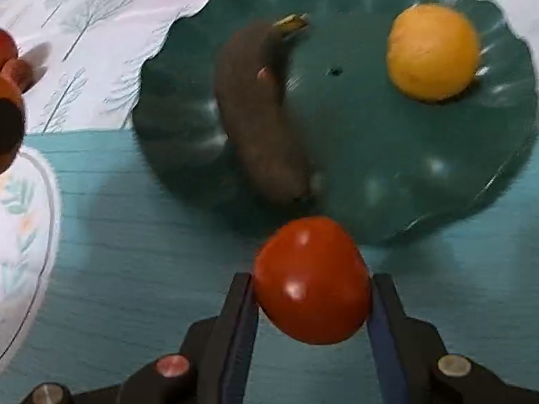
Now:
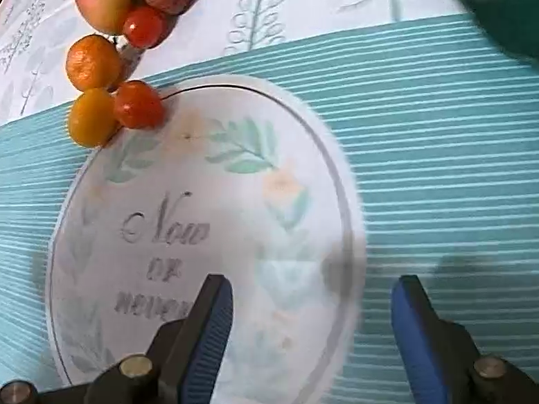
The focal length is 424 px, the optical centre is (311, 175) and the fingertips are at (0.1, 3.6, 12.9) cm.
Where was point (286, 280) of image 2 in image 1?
[12, 282]
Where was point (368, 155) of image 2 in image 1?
[72, 215]
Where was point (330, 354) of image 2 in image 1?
[22, 329]
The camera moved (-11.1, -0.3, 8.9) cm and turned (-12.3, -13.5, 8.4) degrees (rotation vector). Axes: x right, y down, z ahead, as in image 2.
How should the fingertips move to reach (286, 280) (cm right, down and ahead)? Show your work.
In image 1: (12, 282)
Lens distortion: too large to triangulate
Depth by eye ≈ 16.5 cm
Right of the camera = (x - centre x) · depth / focal length = (286 - 311) · 16.5 / 424 = -1.0 cm
Down from the camera = (y - centre y) · depth / focal length = (280 - 175) · 16.5 / 424 = 4.1 cm
Offset = (right, down, depth) - fingertips = (-1.0, 4.1, 16.5) - (0.1, 3.6, 12.9) = (-1.1, 0.5, 3.6) cm
Between the fingers? no
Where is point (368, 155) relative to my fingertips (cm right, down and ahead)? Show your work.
In image 1: (72, 215)
Lens distortion: too large to triangulate
Depth by eye ≈ 17.1 cm
Right of the camera = (x - centre x) · depth / focal length = (368 - 311) · 17.1 / 424 = 2.3 cm
Down from the camera = (y - centre y) · depth / focal length = (155 - 175) · 17.1 / 424 = -0.8 cm
Offset = (right, down, depth) - fingertips = (2.3, -0.8, 17.1) - (0.1, 3.6, 12.9) = (2.2, -4.4, 4.2) cm
Between the fingers? no
